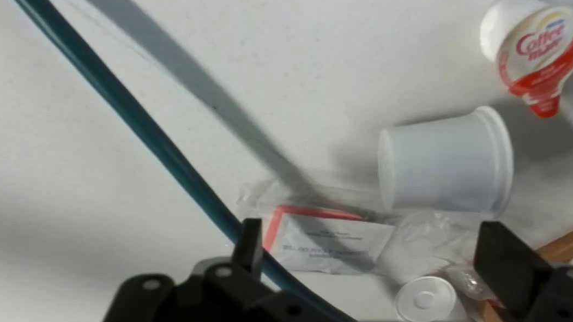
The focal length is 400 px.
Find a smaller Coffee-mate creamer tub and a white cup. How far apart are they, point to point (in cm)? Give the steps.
Smaller Coffee-mate creamer tub: pixel (536, 34), depth ≈ 14.5 cm
White cup: pixel (446, 156), depth ≈ 16.1 cm
Difference across the image ≈ 5.1 cm
Depth difference = 16.1 − 14.5 = 1.6 cm
Distance = √(difference across the image² + depth difference²) = √(5.1² + 1.6²) = 5.3 cm
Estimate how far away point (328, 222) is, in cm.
20.7
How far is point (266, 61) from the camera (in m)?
0.162
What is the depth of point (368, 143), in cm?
19.2
